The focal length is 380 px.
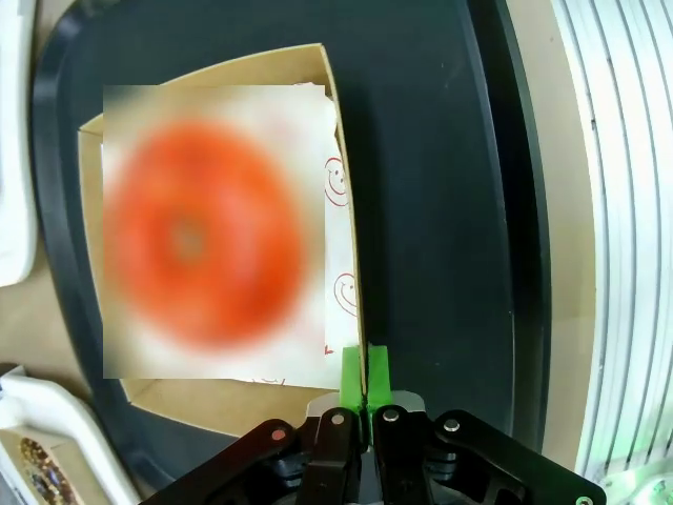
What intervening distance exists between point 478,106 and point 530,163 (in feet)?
0.104

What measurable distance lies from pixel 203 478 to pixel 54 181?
8.24 inches

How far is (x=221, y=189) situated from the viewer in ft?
0.514

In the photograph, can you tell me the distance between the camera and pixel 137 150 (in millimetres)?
158

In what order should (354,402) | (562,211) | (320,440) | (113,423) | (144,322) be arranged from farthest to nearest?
1. (113,423)
2. (144,322)
3. (562,211)
4. (354,402)
5. (320,440)

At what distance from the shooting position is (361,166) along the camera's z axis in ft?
0.512

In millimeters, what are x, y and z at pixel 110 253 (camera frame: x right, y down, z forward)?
(-123, -10, 174)

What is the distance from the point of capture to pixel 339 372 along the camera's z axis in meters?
0.168

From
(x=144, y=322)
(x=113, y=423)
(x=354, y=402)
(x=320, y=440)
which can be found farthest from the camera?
(x=113, y=423)

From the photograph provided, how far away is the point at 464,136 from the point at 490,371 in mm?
107

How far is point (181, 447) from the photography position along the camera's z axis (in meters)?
0.214

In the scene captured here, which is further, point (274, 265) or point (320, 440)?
point (274, 265)

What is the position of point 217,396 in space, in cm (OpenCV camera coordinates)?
(-6.7, 6.5, 18.5)

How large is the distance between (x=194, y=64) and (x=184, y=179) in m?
0.060

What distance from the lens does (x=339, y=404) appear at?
11.6 cm

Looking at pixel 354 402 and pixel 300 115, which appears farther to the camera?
pixel 300 115

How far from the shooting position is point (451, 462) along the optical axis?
0.304 feet

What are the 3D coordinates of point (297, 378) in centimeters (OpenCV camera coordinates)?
(-2.2, 5.0, 17.2)

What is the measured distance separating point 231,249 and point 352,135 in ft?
0.237

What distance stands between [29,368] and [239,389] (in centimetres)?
22.1

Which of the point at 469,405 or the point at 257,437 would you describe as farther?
the point at 469,405

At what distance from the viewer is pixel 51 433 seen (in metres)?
0.235

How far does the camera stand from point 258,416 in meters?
0.173
